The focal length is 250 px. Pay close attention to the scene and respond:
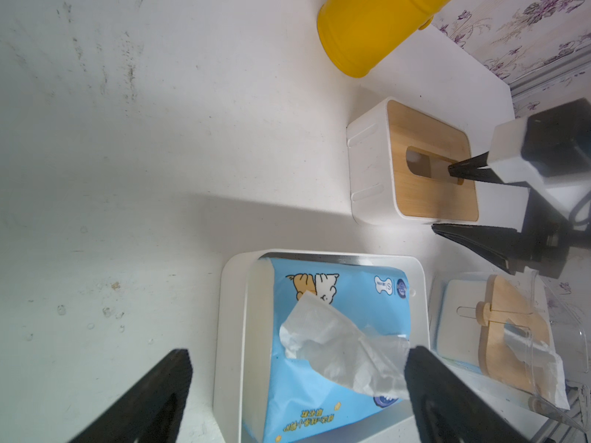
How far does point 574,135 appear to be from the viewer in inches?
5.63

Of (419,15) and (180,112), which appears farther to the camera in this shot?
(419,15)

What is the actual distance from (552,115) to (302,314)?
0.199 meters

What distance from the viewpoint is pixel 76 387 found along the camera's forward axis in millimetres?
149

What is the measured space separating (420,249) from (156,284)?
0.314 meters

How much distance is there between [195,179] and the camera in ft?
0.647

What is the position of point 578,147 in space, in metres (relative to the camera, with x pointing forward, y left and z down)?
(0.144, -0.169, -0.041)

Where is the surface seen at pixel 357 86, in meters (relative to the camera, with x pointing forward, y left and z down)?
(0.315, -0.079, -0.162)

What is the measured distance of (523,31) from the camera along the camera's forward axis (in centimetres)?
52.9

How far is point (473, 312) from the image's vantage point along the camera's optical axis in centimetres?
28.6

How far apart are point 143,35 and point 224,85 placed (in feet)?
0.213

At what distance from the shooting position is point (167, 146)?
0.191 m

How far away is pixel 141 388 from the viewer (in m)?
0.074

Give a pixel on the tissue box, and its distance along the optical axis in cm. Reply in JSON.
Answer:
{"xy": [422, 153], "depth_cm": 27.0}

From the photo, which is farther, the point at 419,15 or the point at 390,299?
the point at 419,15

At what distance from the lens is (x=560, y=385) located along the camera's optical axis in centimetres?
26.2

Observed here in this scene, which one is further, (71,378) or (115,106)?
(115,106)

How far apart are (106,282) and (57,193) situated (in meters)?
0.059
